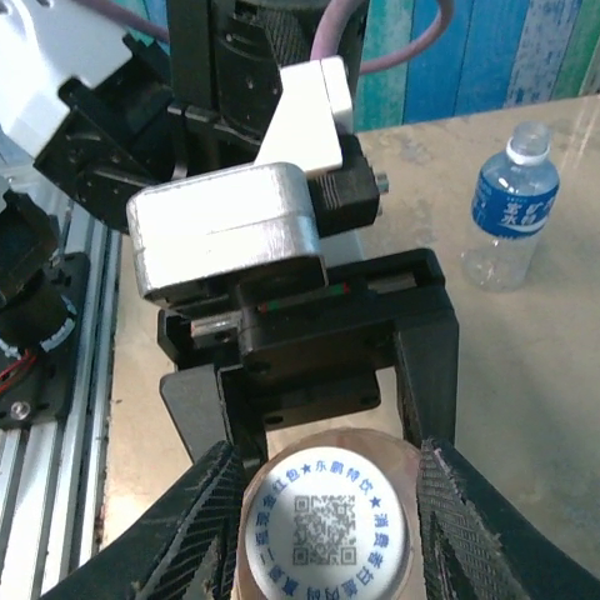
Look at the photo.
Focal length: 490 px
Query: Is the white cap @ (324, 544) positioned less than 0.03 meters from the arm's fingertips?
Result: Yes.
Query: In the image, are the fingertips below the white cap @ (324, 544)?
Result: No.
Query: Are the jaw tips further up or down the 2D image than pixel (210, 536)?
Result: Up.
